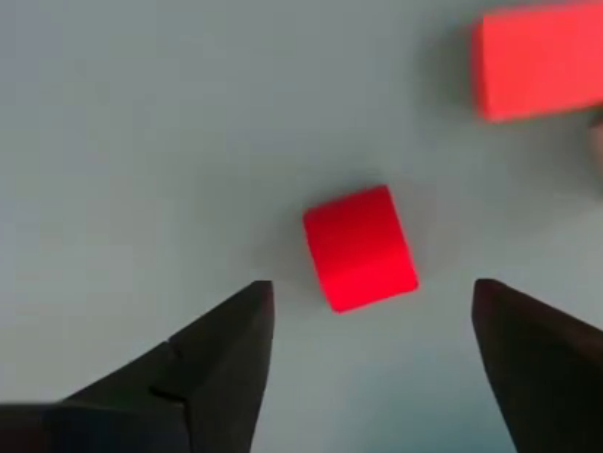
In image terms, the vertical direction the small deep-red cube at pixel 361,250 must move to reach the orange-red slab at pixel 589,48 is up.
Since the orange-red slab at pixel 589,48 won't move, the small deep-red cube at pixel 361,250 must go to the right in the image to meet it.
